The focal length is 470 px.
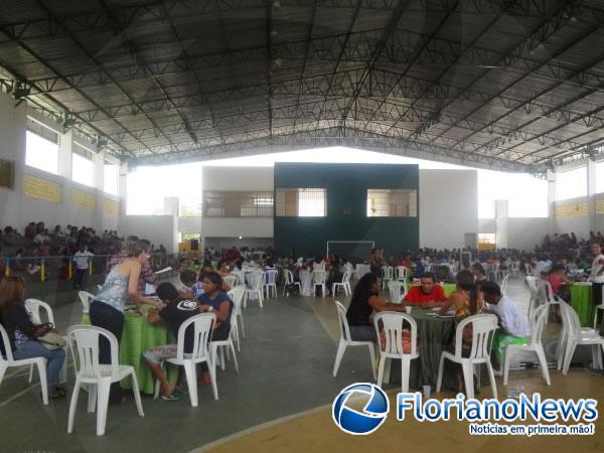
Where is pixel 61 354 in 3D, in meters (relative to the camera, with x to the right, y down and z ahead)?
(-1.91, 1.02, 3.73)

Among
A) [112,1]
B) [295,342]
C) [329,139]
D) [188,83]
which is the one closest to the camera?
[295,342]

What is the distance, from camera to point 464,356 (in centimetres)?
367

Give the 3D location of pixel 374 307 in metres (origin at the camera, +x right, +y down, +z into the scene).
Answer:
(0.66, 0.73, 4.23)

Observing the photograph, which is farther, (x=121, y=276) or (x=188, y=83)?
(x=188, y=83)

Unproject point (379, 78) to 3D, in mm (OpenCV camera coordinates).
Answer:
(2851, -5496, 17328)

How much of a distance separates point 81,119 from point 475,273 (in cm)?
1499

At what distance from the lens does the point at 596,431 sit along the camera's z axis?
3094 millimetres

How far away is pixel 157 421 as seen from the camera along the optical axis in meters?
3.26

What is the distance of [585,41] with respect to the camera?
11.3m

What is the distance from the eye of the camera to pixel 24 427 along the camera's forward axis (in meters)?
3.16

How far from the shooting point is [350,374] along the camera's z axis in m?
4.40

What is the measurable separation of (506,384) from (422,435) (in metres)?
1.46

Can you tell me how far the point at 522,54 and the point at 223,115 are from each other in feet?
36.2

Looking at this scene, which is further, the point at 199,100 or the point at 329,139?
the point at 329,139

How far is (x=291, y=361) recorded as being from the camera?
4.90 metres

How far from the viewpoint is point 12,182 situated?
12898mm

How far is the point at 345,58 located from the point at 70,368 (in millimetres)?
12653

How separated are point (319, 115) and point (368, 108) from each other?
2.27m

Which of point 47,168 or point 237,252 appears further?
point 47,168

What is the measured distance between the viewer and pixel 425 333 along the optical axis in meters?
3.86

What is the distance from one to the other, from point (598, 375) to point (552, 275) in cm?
278

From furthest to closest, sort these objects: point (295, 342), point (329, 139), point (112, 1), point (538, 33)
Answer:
point (329, 139)
point (538, 33)
point (112, 1)
point (295, 342)
